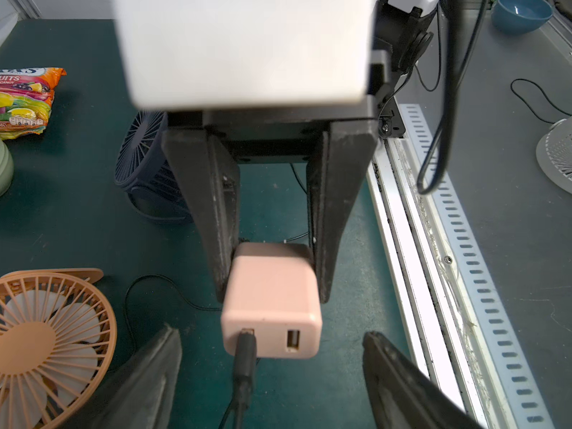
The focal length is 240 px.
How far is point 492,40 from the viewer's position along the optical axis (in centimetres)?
55.9

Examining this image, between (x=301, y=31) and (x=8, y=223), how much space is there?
18.09 inches

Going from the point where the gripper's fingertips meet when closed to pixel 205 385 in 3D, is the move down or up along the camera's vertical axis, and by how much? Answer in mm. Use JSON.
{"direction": "down", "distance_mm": 124}

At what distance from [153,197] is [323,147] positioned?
237 millimetres

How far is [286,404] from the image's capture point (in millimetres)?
258

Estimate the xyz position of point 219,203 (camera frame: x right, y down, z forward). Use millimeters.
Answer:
(-30, -5, 106)

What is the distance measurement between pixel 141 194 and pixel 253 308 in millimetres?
226

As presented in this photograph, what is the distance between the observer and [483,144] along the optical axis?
0.427 m

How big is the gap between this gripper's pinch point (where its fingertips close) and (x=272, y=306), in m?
0.013

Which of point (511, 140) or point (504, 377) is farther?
point (511, 140)

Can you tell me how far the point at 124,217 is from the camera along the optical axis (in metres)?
0.323

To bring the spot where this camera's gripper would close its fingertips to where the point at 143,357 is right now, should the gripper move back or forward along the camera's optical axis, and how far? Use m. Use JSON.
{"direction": "back", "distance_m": 0.019}

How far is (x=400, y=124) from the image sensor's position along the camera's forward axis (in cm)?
41.7

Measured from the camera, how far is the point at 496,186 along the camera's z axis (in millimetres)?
392

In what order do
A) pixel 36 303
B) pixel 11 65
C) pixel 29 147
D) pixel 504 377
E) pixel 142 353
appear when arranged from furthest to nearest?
1. pixel 11 65
2. pixel 29 147
3. pixel 504 377
4. pixel 36 303
5. pixel 142 353

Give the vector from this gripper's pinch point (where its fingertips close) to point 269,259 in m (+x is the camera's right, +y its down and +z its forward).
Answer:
(-0.003, -0.028, 0.020)

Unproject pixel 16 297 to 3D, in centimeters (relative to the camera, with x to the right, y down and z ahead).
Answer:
(-23.5, 6.8, 19.7)

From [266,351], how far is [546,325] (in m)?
0.393

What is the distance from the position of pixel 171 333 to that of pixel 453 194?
1.377ft

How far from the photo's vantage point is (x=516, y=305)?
0.320m

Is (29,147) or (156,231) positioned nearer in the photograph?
(156,231)

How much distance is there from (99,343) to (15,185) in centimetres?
29.3

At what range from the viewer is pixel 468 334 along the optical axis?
0.991 feet

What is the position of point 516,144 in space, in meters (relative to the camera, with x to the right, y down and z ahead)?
(0.391, -0.111, 0.431)

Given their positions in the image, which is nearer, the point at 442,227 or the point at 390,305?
the point at 390,305

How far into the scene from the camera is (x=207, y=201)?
0.104 meters

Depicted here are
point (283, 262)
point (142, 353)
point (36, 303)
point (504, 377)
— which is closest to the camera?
point (142, 353)
